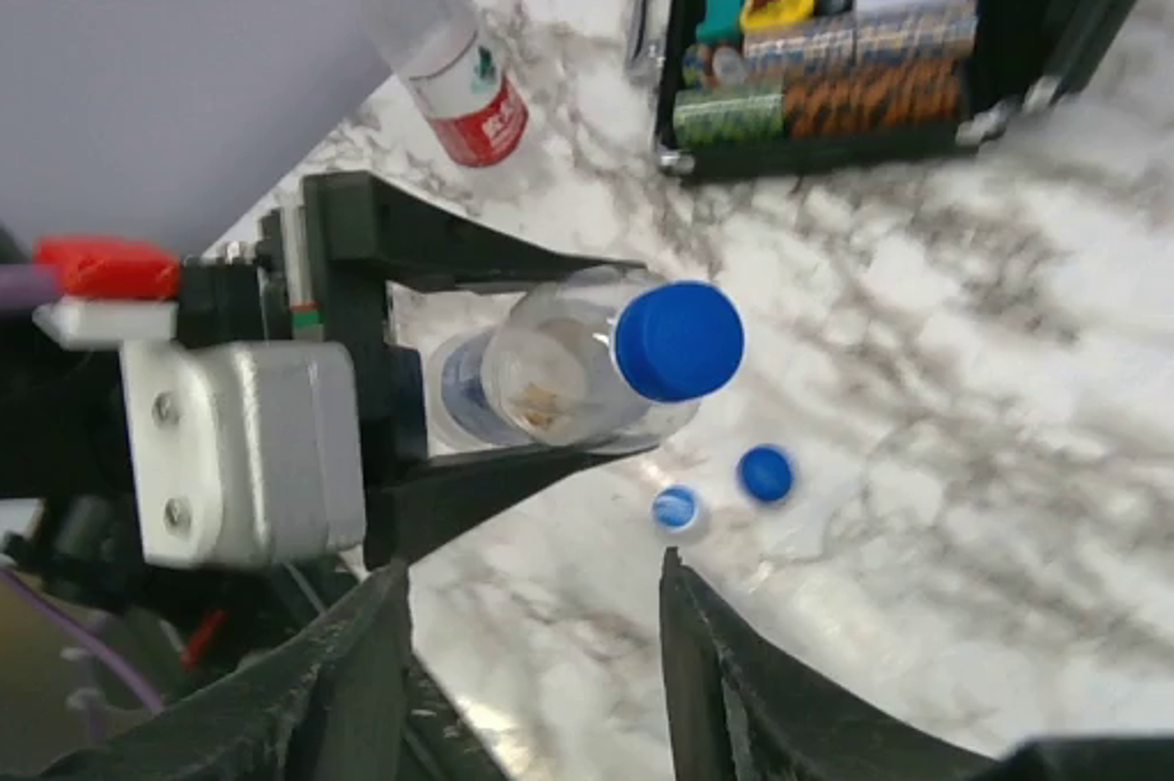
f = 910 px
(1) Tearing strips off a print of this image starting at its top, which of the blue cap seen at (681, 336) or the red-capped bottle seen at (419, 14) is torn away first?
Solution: the red-capped bottle
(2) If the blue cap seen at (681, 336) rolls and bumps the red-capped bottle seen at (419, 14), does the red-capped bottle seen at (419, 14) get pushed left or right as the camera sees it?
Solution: left
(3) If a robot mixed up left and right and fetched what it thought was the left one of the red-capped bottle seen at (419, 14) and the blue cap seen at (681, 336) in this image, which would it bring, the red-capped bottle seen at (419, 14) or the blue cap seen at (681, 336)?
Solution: the blue cap
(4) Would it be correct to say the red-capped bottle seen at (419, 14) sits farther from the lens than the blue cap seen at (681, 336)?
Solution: yes
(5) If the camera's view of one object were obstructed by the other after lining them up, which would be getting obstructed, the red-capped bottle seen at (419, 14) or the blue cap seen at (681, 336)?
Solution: the red-capped bottle
